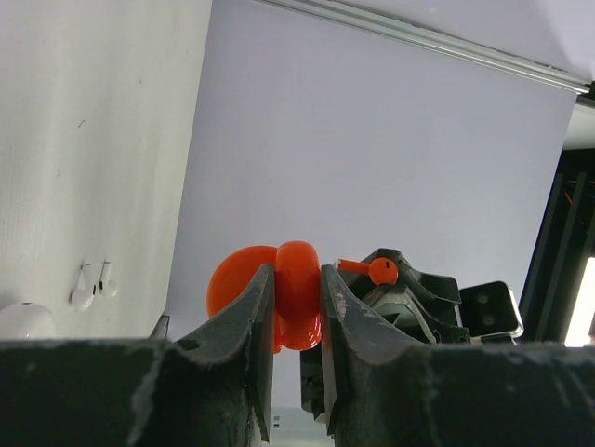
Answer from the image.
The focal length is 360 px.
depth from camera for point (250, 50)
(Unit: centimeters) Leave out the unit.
77.4
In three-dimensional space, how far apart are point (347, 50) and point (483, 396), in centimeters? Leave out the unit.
87.5
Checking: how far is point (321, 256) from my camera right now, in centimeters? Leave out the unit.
86.1
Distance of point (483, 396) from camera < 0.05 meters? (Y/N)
Y
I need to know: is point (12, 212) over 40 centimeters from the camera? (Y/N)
N
